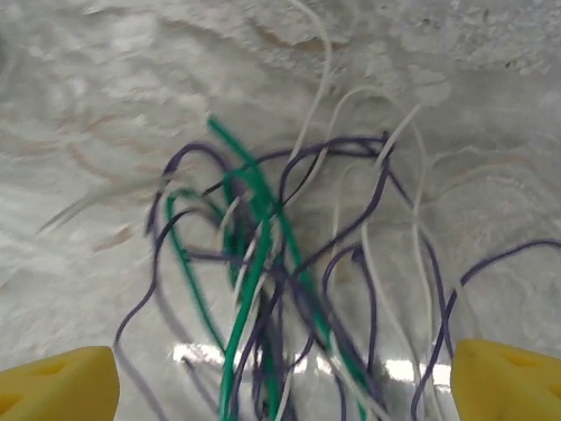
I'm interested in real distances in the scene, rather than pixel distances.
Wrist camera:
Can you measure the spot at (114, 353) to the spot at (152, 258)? ~0.053 meters
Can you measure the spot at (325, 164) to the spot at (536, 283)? ~0.083 meters
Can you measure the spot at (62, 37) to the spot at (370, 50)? ~0.141 meters
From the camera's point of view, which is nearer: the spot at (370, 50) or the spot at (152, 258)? the spot at (370, 50)
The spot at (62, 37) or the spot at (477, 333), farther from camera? the spot at (62, 37)
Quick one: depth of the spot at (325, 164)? ~0.165 meters
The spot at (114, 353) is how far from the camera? ~0.208 meters
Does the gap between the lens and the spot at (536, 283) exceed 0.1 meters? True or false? true
